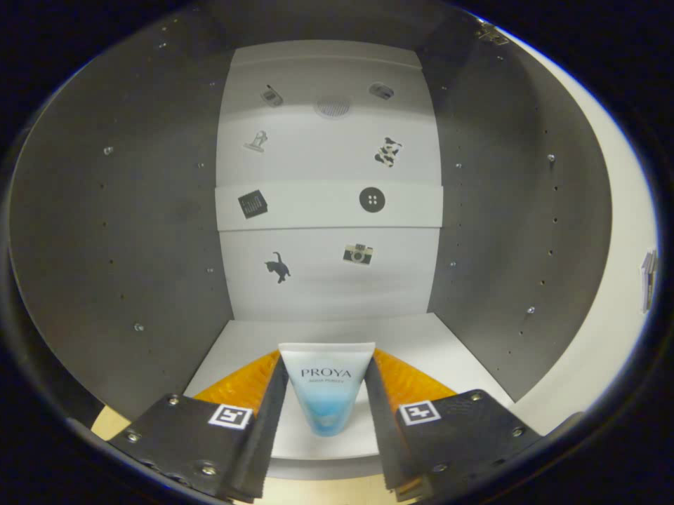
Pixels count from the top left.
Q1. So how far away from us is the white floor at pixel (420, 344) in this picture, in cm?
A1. 27.6

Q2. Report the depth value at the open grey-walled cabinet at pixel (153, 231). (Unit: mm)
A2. 164

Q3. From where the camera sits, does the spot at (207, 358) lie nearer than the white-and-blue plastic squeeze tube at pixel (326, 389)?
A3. no

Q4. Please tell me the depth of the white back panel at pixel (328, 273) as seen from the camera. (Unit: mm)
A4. 345

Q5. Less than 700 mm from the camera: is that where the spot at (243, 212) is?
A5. yes

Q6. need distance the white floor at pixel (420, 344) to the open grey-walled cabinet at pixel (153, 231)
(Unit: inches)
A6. 13.7

